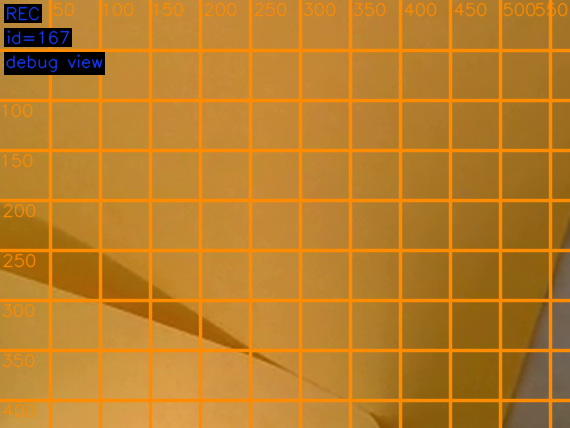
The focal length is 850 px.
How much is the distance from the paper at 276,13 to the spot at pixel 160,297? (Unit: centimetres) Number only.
4.1
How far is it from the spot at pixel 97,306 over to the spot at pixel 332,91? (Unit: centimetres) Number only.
5.0
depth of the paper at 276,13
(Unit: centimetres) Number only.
7.9
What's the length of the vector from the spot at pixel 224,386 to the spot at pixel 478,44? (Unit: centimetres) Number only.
5.4
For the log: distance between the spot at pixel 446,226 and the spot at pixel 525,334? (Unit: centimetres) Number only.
1.2
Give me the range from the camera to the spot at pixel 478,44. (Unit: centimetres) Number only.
6.8
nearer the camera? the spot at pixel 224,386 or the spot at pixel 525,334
spot at pixel 525,334
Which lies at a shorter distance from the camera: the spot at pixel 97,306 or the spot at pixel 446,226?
spot at pixel 446,226
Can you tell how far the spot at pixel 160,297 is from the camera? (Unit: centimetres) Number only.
10.4
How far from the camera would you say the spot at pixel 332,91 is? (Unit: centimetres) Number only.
7.8
